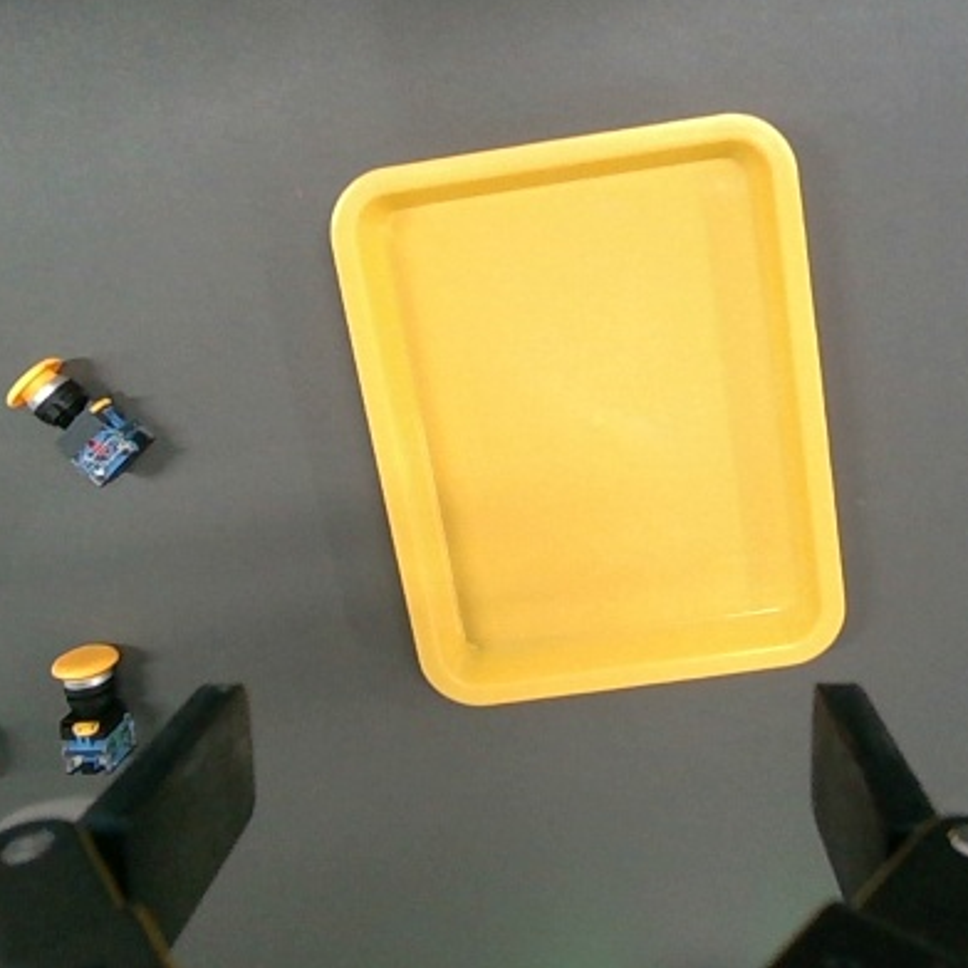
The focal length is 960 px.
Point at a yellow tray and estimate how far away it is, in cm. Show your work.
Location: (583, 328)
Edges: (555, 142), (632, 683)
Size in pixels = sqrt((632 - 555)**2 + (683 - 142)**2) = 546 px
Physical size ~ 33.5 cm
Depth = focal length * physical size / size in pixels = 960 * 33.5 / 546 = 58.9 cm
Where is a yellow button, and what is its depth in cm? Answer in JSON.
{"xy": [82, 662], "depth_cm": 62.1}
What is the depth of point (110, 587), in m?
0.629
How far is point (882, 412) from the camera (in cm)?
58.6
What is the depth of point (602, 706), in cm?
63.3
